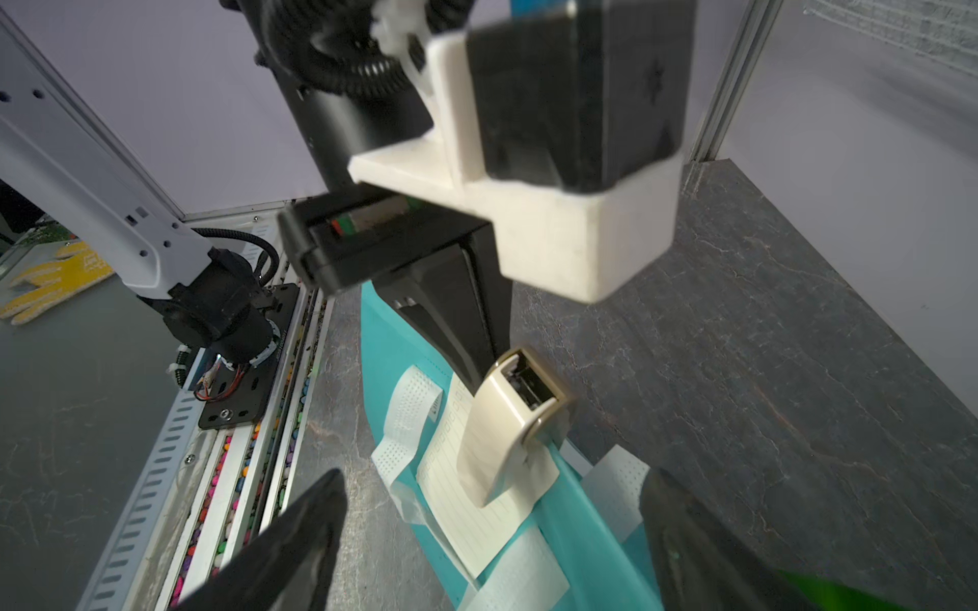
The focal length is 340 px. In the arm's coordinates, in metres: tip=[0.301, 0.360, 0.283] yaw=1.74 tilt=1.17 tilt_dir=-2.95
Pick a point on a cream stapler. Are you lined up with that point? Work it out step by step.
Cream stapler: at (508, 422)
Where the gripper would land if lowered vertically: (511, 572)
Offset right in the picture: about 0.004 m
Offset up in the picture: about 0.025 m
Picture right, in the arm's axes = (cos(yaw), sin(yaw)) = (cos(1.74), sin(1.74)) = (-0.168, 0.986)
Picture up, in the arm's axes = (-sin(yaw), cos(yaw)) = (-0.986, -0.168)
Move = offset right * picture right + offset up * picture up = 0.004 * (-0.168, 0.986) + 0.025 * (-0.986, -0.168) = (-0.025, 0.000) m
Target = tip + move = (0.301, 0.360) + (-0.025, 0.000) = (0.276, 0.360) m
Distance to move = sqrt((-0.025)^2 + 0.000^2) = 0.025 m
Lined up (within 0.02 m)? 0.025 >= 0.02, so no
